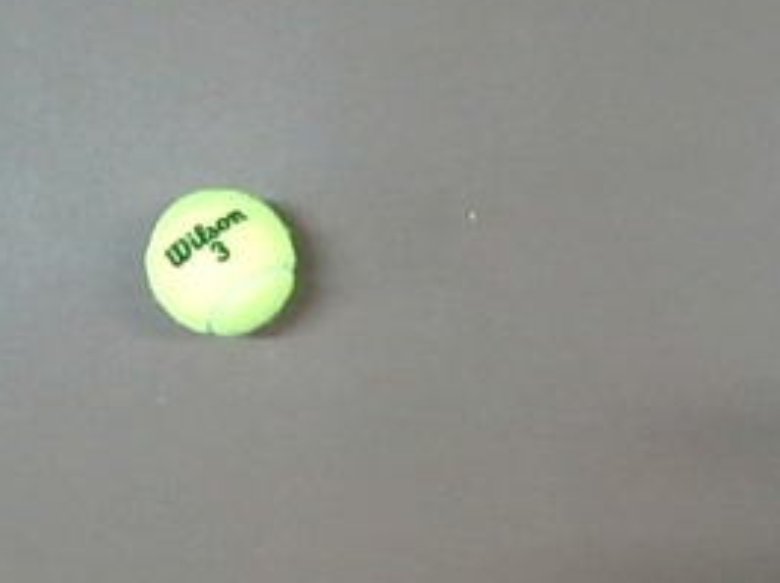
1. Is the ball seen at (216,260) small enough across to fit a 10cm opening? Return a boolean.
True
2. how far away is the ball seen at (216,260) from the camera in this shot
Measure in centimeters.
It's about 51.2cm away.
